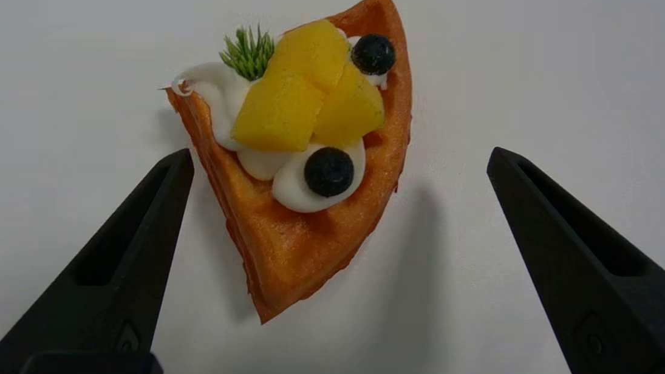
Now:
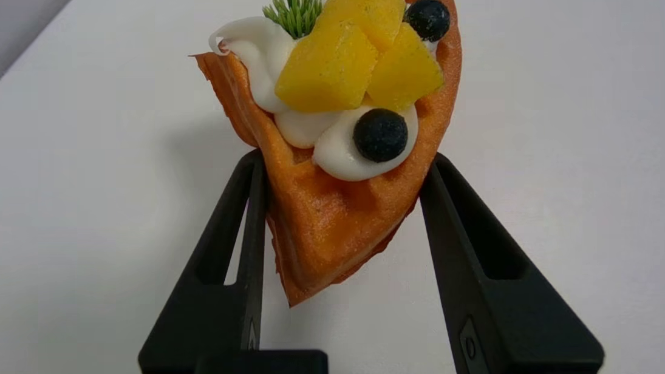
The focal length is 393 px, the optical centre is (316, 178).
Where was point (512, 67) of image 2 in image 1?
[478, 59]
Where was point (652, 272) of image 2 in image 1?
hidden
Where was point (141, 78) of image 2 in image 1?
[38, 95]
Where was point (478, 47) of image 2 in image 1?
[438, 38]
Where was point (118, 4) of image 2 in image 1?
[9, 5]
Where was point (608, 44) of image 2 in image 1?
[586, 27]
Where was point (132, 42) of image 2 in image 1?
[28, 51]
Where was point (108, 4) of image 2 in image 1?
out of view
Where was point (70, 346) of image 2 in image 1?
out of view
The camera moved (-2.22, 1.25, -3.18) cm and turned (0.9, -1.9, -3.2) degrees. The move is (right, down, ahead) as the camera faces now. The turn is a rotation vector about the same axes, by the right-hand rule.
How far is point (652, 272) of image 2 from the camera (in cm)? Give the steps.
Same point in image 1: hidden, so can't triangulate
Depth by eye ~ 17.4 cm
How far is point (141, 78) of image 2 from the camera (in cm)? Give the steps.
Same point in image 1: (38, 95)
Lens distortion: small
With the camera's turn undone = (38, 95) rotated by (-0.9, 1.9, 3.2) degrees = (63, 89)
Parallax in x = 63 - 141 = -78 px
Pixels from centre = 63 - 316 = -253 px
Depth = (focal length * move right - pixels from centre * move ahead) / parallax = (393 * (-2.22) - (-253) * (-3.18)) / (-78) = (-872.46 - 804.54) / (-78) = -1677 / (-78) = 21.5 cm
